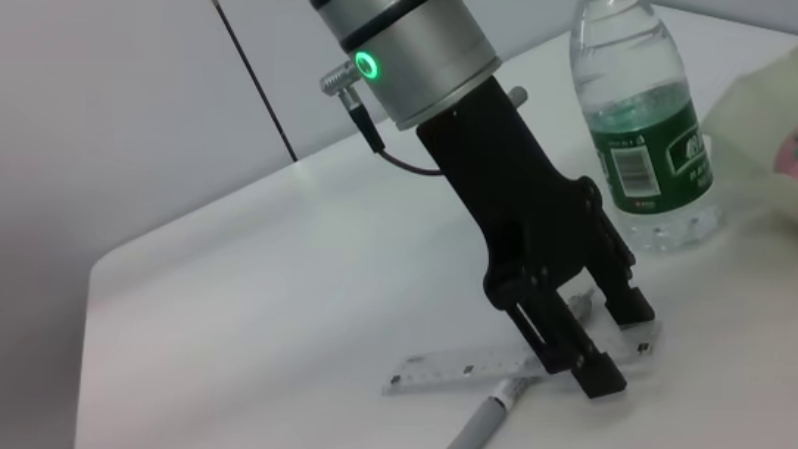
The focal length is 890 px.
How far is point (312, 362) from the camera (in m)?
0.540
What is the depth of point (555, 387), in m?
0.443
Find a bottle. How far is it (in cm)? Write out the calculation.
Position in the image: (630, 83)
Endpoints: (581, 109), (685, 76)
Size in pixels = √((685 - 581)² + (109 - 76)²) = 109 px
Physical size ≈ 5.8 cm
Depth = focal length · physical size / size in pixels = 890 · 5.8 / 109 = 47.4 cm
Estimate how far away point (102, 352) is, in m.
0.651
